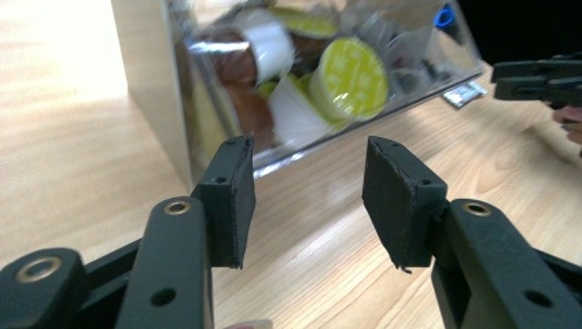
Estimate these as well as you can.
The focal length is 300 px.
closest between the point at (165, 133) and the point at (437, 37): the point at (165, 133)
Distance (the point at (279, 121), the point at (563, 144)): 0.436m
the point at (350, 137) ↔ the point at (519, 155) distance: 0.224m
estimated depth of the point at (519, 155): 0.354m
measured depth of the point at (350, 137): 0.295m
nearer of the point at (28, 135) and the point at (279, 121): the point at (279, 121)
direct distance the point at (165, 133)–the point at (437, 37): 0.264m
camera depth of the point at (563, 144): 0.397m
